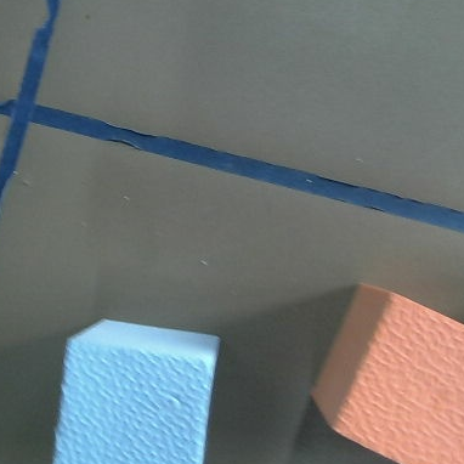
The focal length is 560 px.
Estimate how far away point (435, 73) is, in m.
0.283
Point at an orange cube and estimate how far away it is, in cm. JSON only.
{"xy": [418, 386], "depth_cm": 21.7}
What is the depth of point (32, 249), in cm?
29.2
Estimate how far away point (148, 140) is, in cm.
29.1
